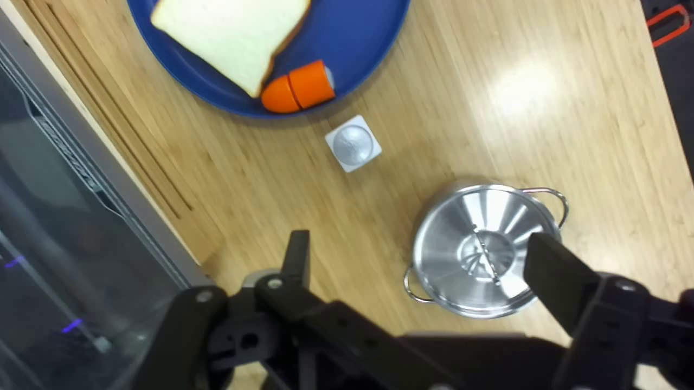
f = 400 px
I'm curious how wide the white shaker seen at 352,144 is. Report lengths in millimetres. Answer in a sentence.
The true width of the white shaker seen at 352,144 is 35 millimetres.
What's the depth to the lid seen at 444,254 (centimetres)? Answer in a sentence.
The lid seen at 444,254 appears at a camera distance of 33.8 centimetres.
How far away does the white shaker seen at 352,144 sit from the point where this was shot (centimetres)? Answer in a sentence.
The white shaker seen at 352,144 sits 31.4 centimetres from the camera.
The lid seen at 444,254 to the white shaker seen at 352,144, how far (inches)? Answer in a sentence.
The 3D distance between the lid seen at 444,254 and the white shaker seen at 352,144 comes to 4.8 inches.
